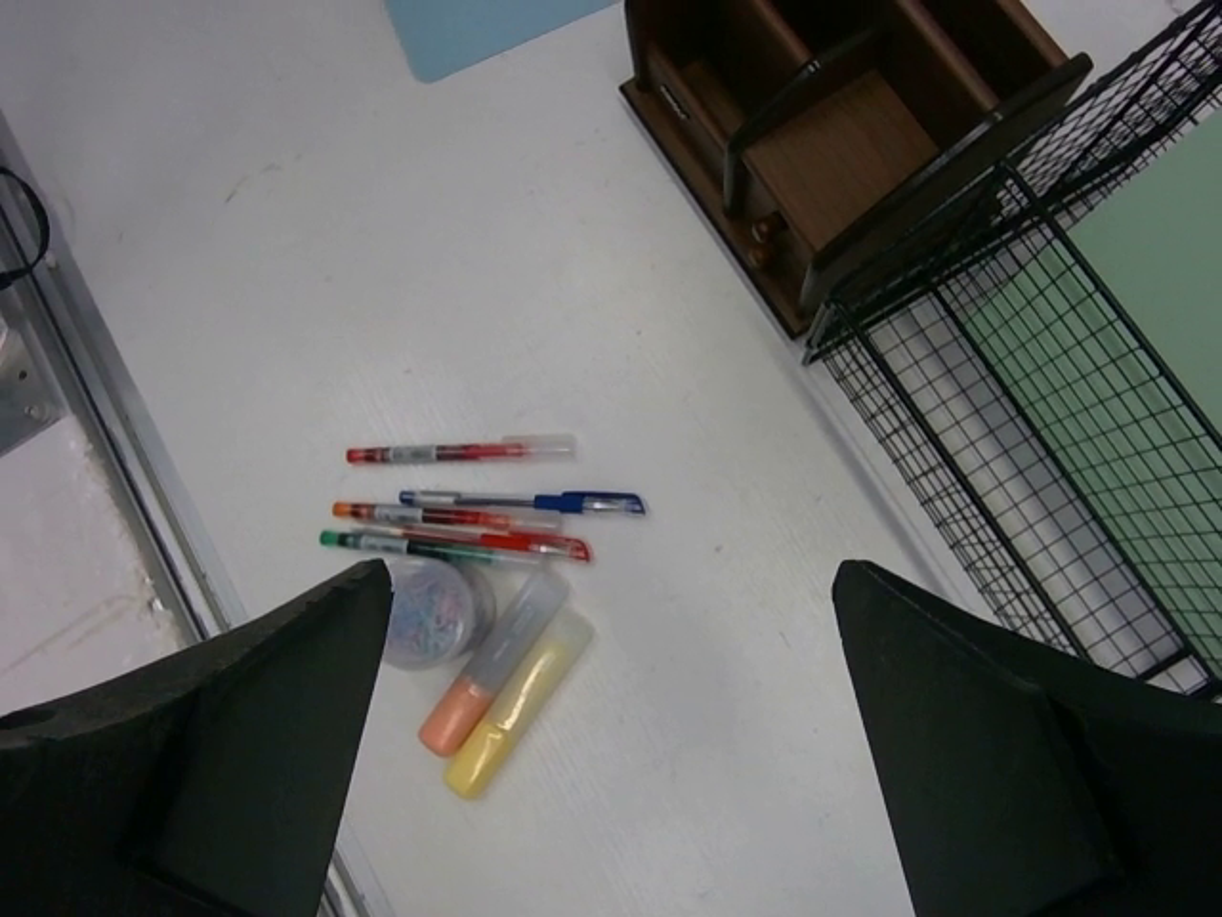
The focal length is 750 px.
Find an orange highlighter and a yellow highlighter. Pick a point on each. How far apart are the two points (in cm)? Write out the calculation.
Orange highlighter: pixel (531, 610), depth ≈ 43.5 cm
Yellow highlighter: pixel (566, 639), depth ≈ 43.1 cm
Gap across the image ≈ 2.6 cm
Depth gap = 43.5 - 43.1 = 0.4 cm
Total distance = √(gap across the image² + depth gap²) = √(2.6² + 0.4²) = 2.6 cm
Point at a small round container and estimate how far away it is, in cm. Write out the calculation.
Pixel: (443, 610)
Edges: (438, 663), (443, 562)
Apparent span = √((443 - 438)² + (663 - 562)²) = 101 px
True span ≈ 5.3 cm
Depth = focal length × true span / apparent span = 750 × 5.3 / 101 = 39.4 cm
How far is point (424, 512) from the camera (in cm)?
45.0
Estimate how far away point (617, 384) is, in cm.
45.4
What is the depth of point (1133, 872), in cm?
6.5
